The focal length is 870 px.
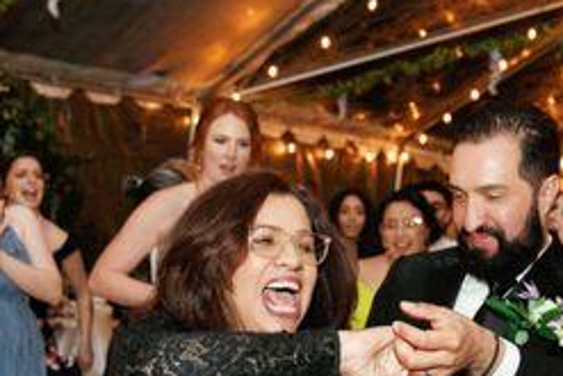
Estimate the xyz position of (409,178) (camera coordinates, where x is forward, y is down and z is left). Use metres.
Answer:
(11.76, -0.11, -1.73)

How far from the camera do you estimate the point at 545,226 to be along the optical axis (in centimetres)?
202

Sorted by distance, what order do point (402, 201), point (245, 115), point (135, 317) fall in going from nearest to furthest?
point (135, 317)
point (245, 115)
point (402, 201)

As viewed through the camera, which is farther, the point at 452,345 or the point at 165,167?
the point at 165,167

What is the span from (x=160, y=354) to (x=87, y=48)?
6888 mm

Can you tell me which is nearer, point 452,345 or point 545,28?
point 452,345

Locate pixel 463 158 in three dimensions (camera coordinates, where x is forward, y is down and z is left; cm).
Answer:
(201, -7, -42)

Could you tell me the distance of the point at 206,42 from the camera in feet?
27.2

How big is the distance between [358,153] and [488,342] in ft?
31.4

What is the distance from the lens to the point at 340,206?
640 centimetres

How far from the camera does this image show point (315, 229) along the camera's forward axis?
1834 millimetres

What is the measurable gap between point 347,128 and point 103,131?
3330mm

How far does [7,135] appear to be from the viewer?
624 centimetres

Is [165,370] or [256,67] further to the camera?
[256,67]

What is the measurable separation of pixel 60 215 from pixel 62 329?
1531 millimetres

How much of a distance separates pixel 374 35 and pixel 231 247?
23.1 ft

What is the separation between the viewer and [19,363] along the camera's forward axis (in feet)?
10.9

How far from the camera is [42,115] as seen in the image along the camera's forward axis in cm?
653

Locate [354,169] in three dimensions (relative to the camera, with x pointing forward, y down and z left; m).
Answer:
(11.14, -0.22, -0.93)

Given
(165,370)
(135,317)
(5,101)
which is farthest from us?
(5,101)

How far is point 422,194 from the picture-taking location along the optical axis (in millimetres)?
4697

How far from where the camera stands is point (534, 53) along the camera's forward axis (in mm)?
9654

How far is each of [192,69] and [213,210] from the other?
7157 millimetres
